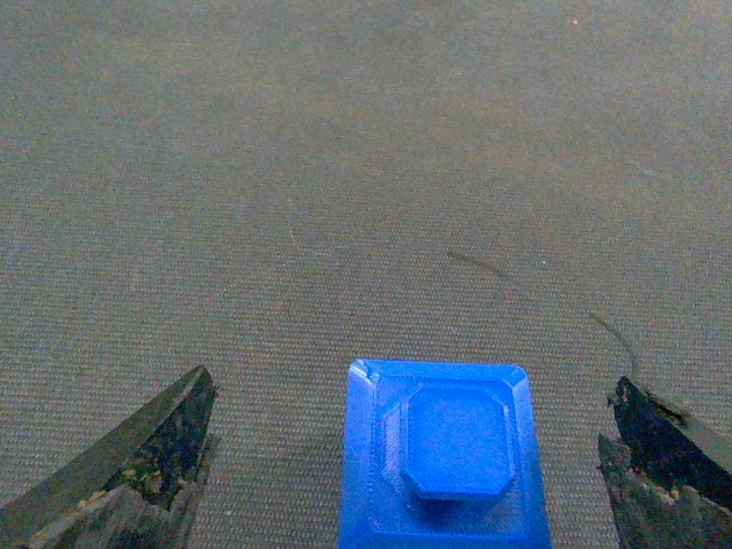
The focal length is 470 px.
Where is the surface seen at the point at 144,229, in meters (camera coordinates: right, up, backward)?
(-0.107, 0.022, -0.229)

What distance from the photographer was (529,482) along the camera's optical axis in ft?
0.29

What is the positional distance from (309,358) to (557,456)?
0.335ft

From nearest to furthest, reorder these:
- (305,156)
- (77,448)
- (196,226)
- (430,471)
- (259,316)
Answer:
1. (430,471)
2. (77,448)
3. (259,316)
4. (196,226)
5. (305,156)

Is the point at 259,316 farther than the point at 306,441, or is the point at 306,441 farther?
the point at 259,316

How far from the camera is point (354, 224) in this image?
0.23 m

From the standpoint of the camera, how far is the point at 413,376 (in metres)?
0.10

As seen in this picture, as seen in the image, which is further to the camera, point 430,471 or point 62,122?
point 62,122

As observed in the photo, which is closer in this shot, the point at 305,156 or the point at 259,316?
the point at 259,316

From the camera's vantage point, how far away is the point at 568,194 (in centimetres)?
25.1

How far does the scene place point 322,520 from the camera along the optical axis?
15.6cm

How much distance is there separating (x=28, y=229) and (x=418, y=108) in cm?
22.0

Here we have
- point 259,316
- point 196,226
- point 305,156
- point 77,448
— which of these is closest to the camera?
point 77,448

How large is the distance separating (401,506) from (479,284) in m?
0.14

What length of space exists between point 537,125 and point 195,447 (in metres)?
0.27

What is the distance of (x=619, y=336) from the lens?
20.0 centimetres

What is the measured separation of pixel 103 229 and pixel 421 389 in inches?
7.78

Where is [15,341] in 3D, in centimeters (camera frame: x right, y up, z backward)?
(-14.3, -2.8, -19.3)

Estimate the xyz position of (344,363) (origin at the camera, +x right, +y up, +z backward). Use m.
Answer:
(-0.009, -0.037, -0.190)

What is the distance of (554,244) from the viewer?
9.02 inches

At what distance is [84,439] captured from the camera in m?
0.17

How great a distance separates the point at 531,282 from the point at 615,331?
41 millimetres

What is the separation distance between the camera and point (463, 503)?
89 mm
